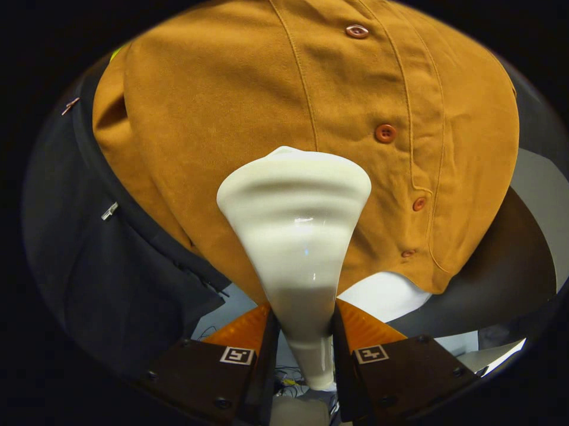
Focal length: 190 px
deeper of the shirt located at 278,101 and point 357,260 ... Point 357,260.
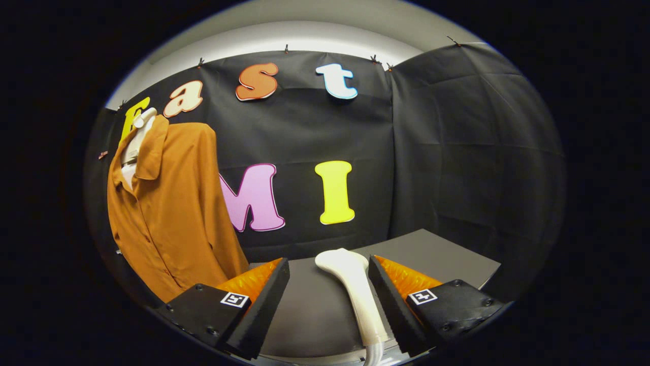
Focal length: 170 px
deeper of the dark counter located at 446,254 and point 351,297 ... The dark counter located at 446,254.
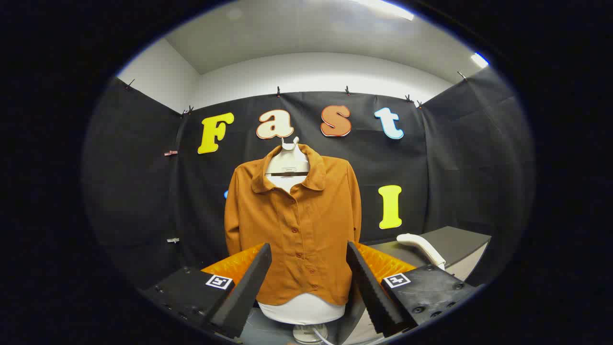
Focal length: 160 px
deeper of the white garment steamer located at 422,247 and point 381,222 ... Point 381,222.
